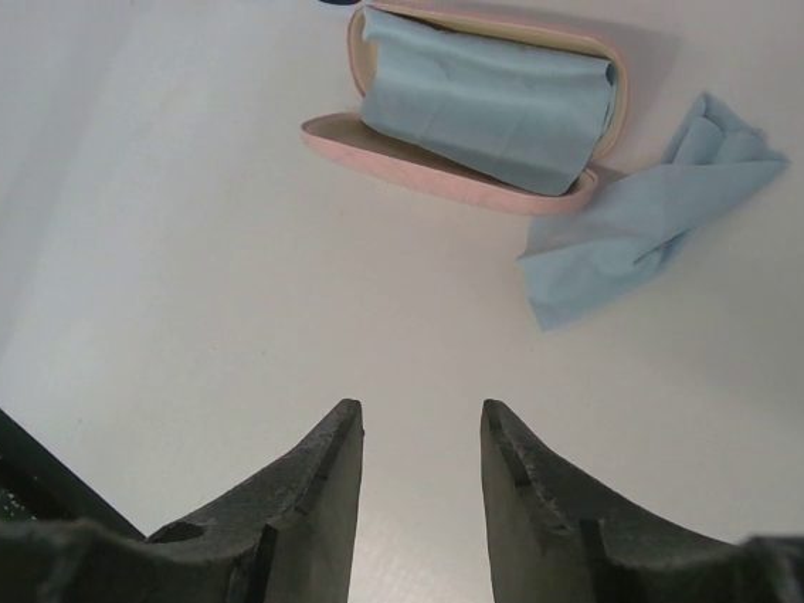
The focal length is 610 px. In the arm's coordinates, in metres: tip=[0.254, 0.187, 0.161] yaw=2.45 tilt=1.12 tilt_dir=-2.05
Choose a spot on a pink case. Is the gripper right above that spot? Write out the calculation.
Pink case: pixel (336, 134)
Spot straight below the gripper: (551, 432)
Gap right in the image ≈ -0.100 m
Gap up in the image ≈ 0.158 m
Image right, in the arm's axes = (cos(yaw), sin(yaw)) = (cos(2.45), sin(2.45)) = (-0.770, 0.638)
Image up, in the arm's axes = (-sin(yaw), cos(yaw)) = (-0.638, -0.770)
Move = gap right × image right + gap up × image up = -0.100 × (-0.770, 0.638) + 0.158 × (-0.638, -0.770) = (-0.024, -0.185) m
Goal = tip + move = (0.254, 0.187) + (-0.024, -0.185) = (0.230, 0.002) m
Length of the move = √((-0.024)² + (-0.185)²) = 0.187 m
Lined up (within 0.02 m)? 0.187 ≥ 0.02, so no
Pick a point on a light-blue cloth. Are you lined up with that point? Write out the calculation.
Light-blue cloth: pixel (499, 102)
Spot straight below the gripper: (551, 432)
Gap right in the image ≈ -0.017 m
Gap up in the image ≈ 0.171 m
Image right, in the arm's axes = (cos(yaw), sin(yaw)) = (cos(2.45), sin(2.45)) = (-0.770, 0.638)
Image up, in the arm's axes = (-sin(yaw), cos(yaw)) = (-0.638, -0.770)
Move = gap right × image right + gap up × image up = -0.017 × (-0.770, 0.638) + 0.171 × (-0.638, -0.770) = (-0.096, -0.143) m
Goal = tip + move = (0.254, 0.187) + (-0.096, -0.143) = (0.158, 0.044) m
Length of the move = √((-0.096)² + (-0.143)²) = 0.172 m
Lined up (within 0.02 m)? 0.172 ≥ 0.02, so no
